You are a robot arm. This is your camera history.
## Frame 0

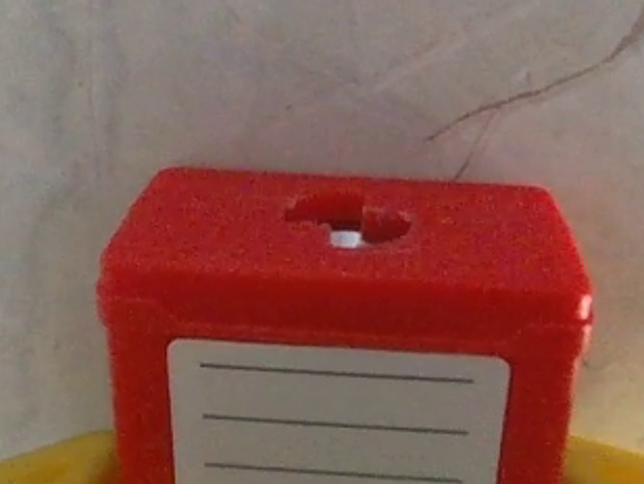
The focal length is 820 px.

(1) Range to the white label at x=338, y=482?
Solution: 70 millimetres
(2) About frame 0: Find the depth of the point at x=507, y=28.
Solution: 72 millimetres
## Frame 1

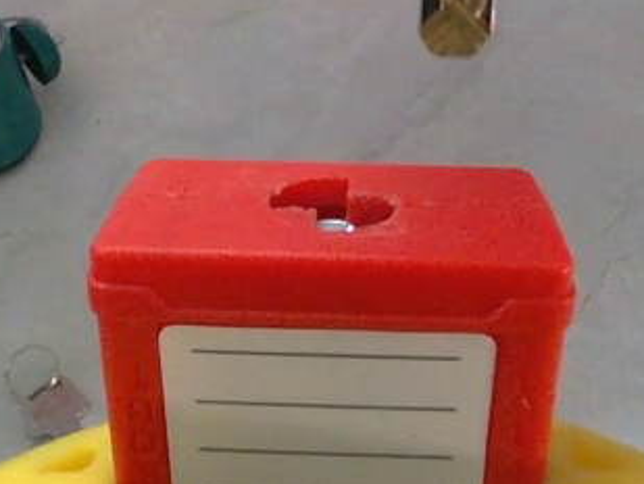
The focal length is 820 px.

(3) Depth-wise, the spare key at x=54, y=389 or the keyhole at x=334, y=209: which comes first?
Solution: the keyhole
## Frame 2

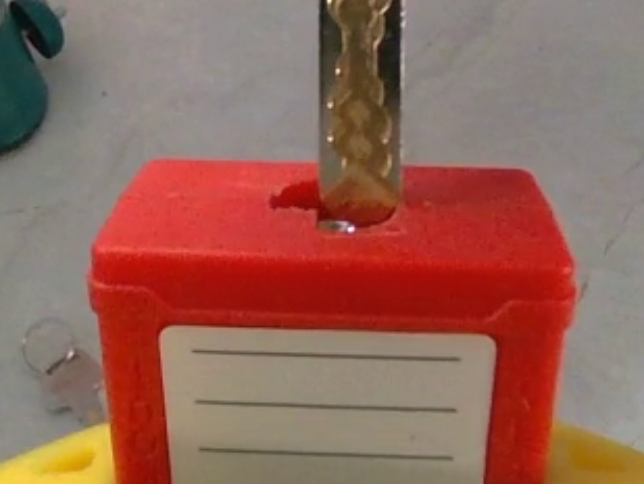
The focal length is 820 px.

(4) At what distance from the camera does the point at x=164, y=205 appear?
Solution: 72 millimetres
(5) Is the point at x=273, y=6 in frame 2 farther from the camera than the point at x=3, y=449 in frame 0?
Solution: yes
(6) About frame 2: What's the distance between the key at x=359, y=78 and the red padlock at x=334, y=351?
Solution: 22 millimetres
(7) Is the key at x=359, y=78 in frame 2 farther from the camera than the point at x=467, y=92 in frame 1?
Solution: no
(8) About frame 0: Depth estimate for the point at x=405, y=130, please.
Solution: 77 millimetres
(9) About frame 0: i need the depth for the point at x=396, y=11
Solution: 72 millimetres
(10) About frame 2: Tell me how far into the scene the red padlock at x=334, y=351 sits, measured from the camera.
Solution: 65 millimetres
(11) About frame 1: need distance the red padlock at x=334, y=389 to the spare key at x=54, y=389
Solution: 282 millimetres
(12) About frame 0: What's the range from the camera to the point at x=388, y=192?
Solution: 76 millimetres
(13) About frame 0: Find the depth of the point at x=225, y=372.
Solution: 66 millimetres
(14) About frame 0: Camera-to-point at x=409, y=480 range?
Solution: 70 millimetres
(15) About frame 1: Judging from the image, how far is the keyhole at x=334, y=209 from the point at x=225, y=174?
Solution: 11 millimetres
